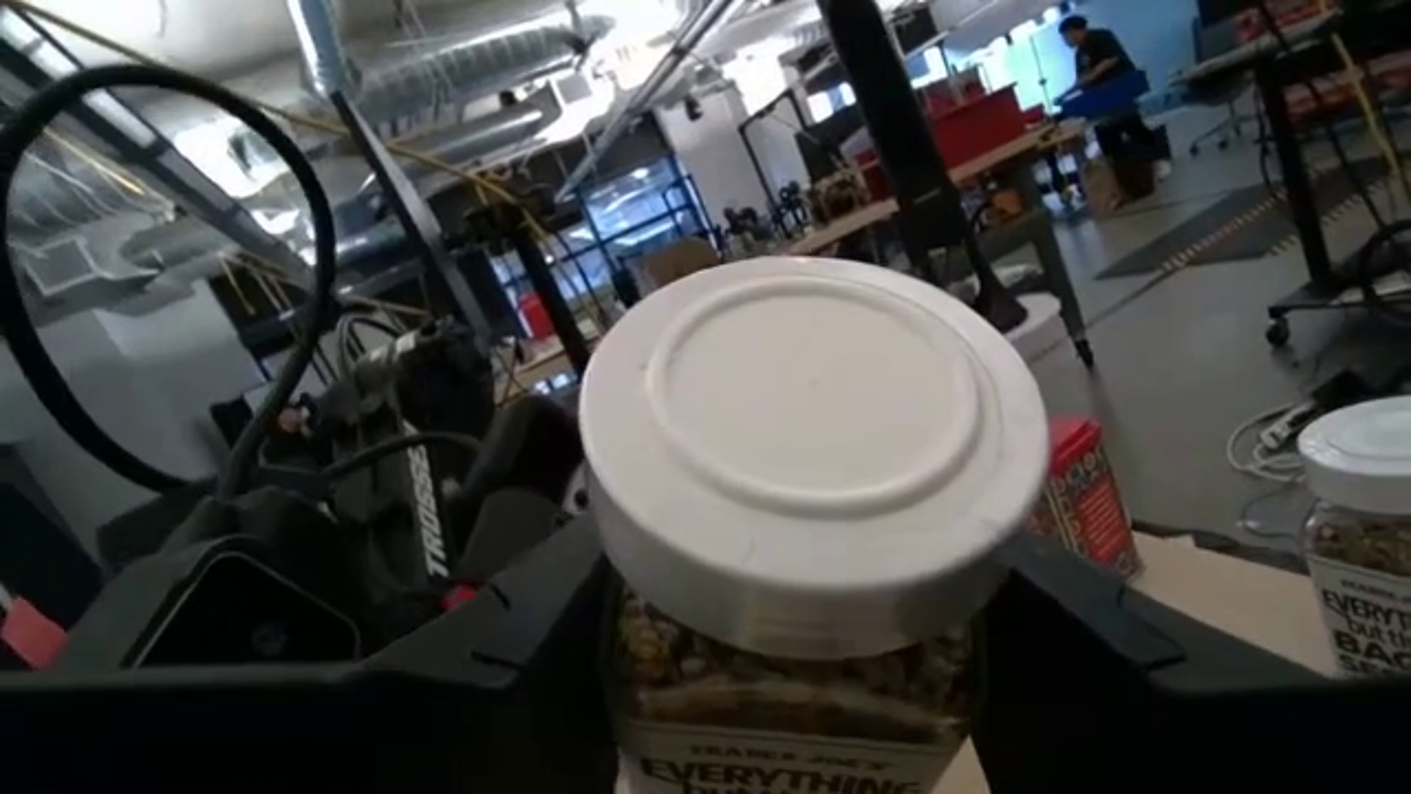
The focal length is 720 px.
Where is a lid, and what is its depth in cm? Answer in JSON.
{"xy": [810, 404], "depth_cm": 7.3}
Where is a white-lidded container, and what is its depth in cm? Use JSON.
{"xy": [1354, 444], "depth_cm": 19.9}
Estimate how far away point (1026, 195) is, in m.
3.247
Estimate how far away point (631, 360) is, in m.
0.076
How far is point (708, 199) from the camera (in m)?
5.109
